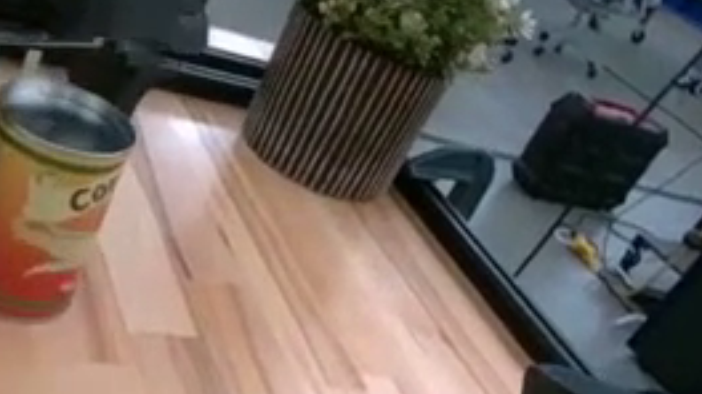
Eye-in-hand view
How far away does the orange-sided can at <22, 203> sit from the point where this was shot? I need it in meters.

0.371 m.

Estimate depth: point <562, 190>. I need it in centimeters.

359.9 cm.

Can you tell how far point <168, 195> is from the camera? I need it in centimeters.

56.9 cm.

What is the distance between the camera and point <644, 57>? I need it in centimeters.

515.2 cm.

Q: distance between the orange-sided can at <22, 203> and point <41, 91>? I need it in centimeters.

5.7 cm.

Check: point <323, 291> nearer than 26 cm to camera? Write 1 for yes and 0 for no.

0

